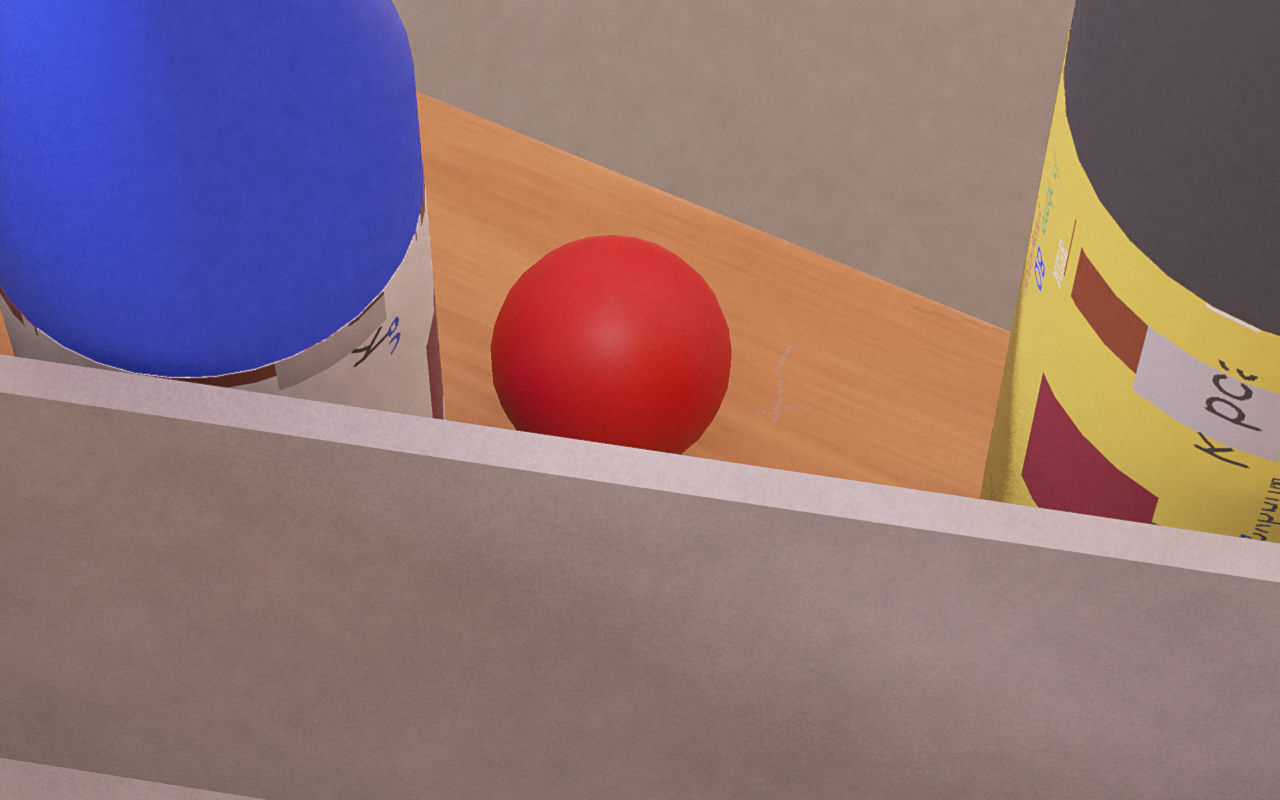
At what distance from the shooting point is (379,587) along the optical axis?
1.457 ft

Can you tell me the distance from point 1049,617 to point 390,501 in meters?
0.09

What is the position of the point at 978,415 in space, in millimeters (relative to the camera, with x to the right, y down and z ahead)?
(58, 3, 554)

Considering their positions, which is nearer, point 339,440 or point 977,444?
point 339,440

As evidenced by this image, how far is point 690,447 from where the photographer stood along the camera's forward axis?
551 mm

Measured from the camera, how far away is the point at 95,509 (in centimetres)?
43.8

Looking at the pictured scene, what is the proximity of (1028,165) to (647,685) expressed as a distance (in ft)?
1.82

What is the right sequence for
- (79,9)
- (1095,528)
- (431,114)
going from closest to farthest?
(79,9) < (1095,528) < (431,114)

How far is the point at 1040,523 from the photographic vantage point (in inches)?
15.99

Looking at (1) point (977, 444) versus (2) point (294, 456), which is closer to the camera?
(2) point (294, 456)

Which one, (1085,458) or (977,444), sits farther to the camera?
(977,444)

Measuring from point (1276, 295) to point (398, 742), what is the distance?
0.547 feet

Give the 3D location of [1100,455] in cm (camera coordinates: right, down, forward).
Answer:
(6.1, 0.7, 43.0)

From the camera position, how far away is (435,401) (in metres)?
0.47

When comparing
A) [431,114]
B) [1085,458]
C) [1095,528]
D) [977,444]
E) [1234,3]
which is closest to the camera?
[1234,3]

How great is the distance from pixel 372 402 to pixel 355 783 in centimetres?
8.1

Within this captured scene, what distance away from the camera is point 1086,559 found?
1.329 ft

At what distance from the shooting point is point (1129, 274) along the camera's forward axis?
1.301 feet

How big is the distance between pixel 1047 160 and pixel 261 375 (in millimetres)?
106

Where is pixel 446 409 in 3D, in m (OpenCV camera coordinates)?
(-0.033, 0.002, 0.554)

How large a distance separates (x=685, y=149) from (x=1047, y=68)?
16.0cm

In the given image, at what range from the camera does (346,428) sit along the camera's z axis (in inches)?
16.25

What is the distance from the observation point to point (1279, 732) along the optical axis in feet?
1.43
